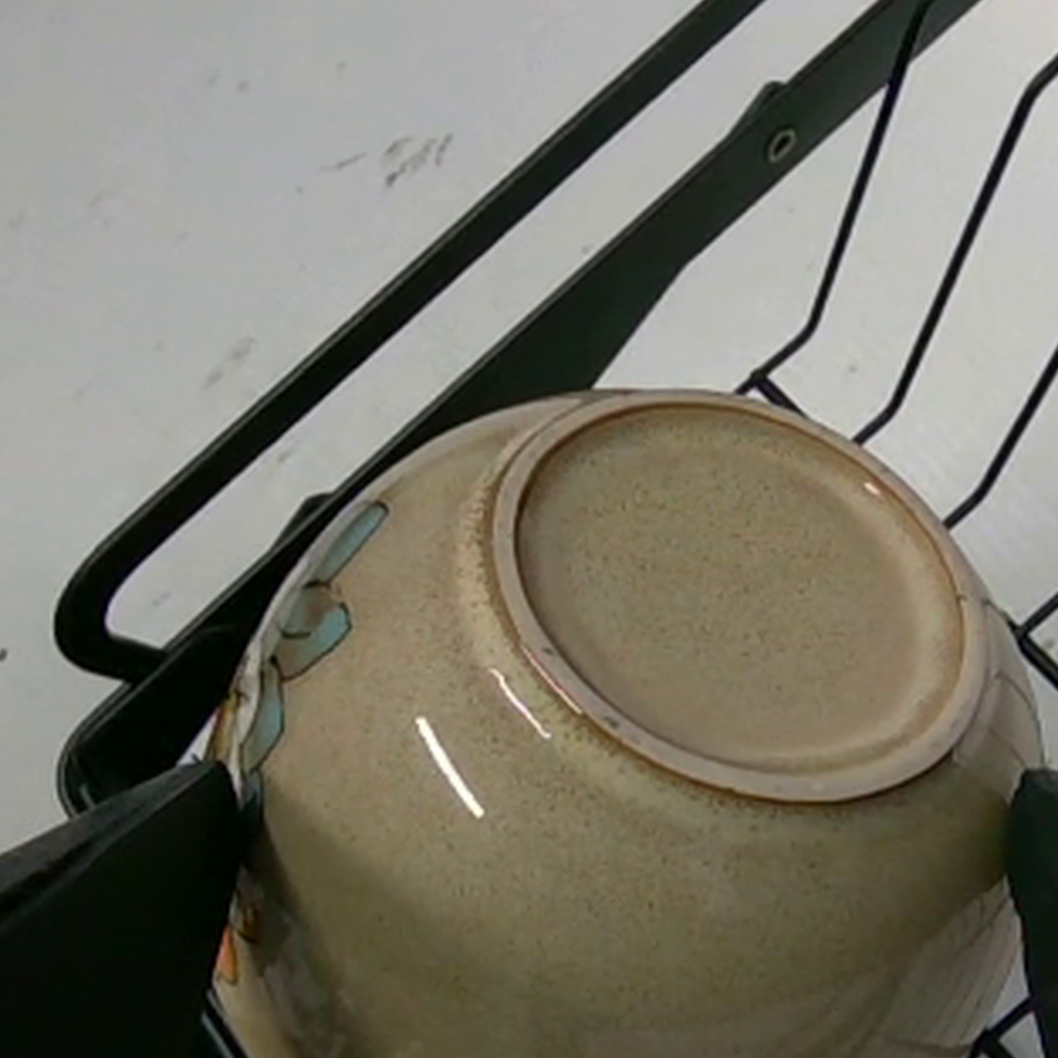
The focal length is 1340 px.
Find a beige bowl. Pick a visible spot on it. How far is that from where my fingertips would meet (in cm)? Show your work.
Where the fingertips would meet: pixel (615, 797), depth ≈ 14.9 cm
Beige bowl: pixel (623, 738), depth ≈ 12.8 cm
Forward = object depth − fingertip depth = 12.8 − 14.9 = -2.1 cm
Right of the fingertips ≈ 0.2 cm
Down from the fingertips ≈ -0.8 cm
Straight-line distance = √(forward² + right² + down²) = √((-2.1)² + 0.2² + (-0.8)²) = 2.3 cm
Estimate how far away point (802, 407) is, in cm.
36.4
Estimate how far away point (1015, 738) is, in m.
0.15
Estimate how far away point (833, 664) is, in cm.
14.3
